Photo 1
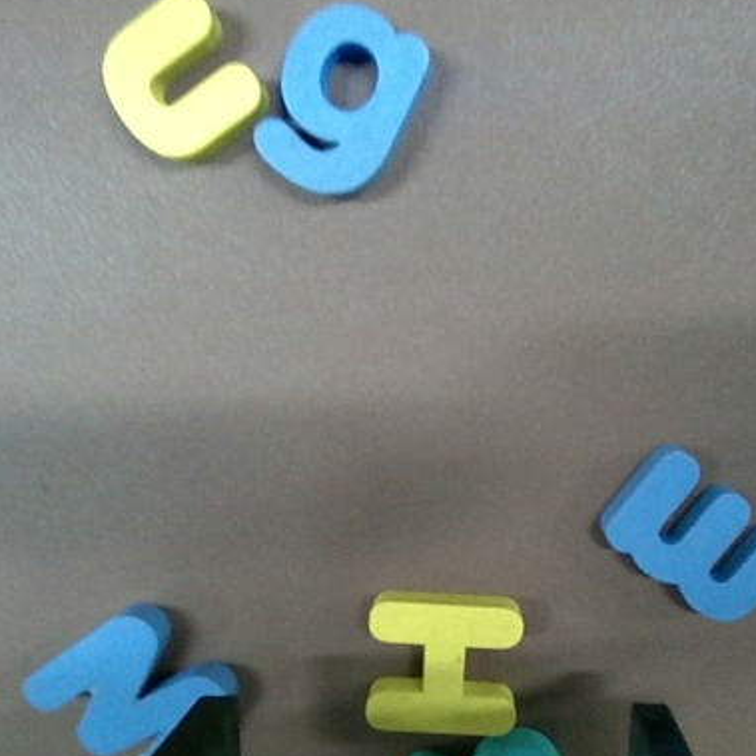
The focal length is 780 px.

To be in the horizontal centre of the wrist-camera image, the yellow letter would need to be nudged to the right.
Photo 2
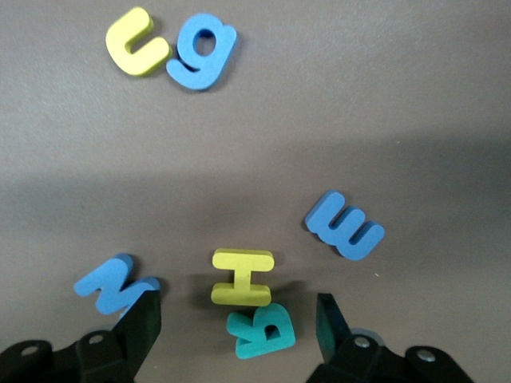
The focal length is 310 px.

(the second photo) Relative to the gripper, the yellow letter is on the left.
